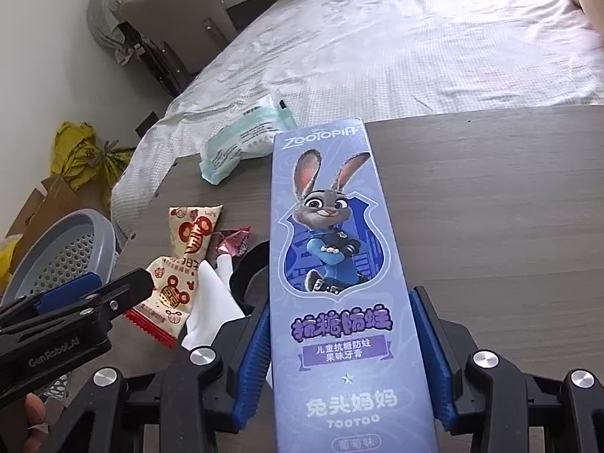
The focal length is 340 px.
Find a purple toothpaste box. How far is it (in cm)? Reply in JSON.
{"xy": [351, 398], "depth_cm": 8.0}
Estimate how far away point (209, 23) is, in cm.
109.0
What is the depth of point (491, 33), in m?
0.534
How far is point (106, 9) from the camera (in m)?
1.005
